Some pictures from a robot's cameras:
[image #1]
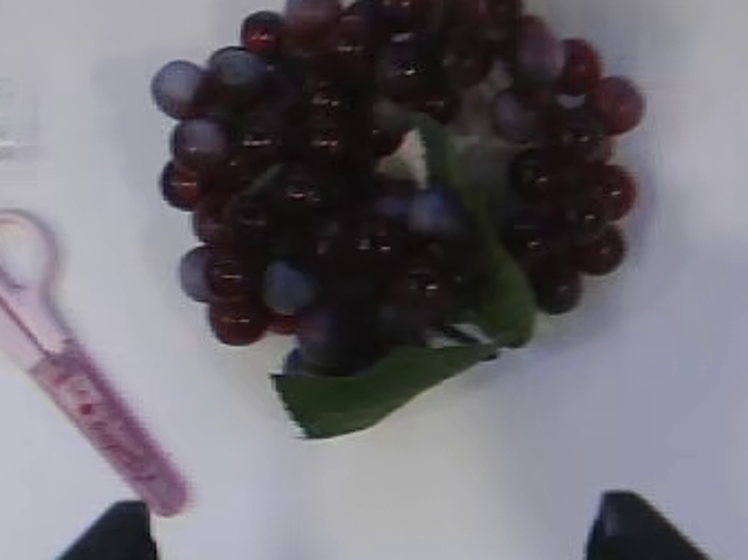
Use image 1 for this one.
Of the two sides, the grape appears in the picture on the left.
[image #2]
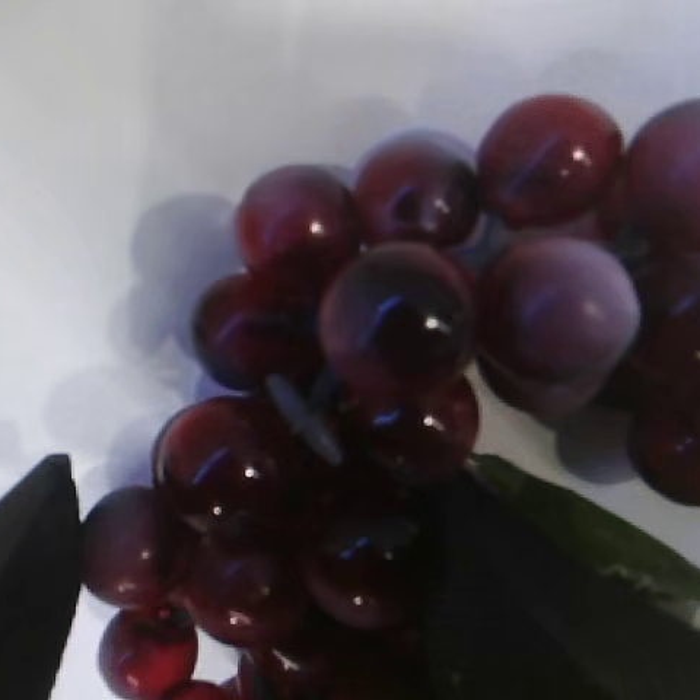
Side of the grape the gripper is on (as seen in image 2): left
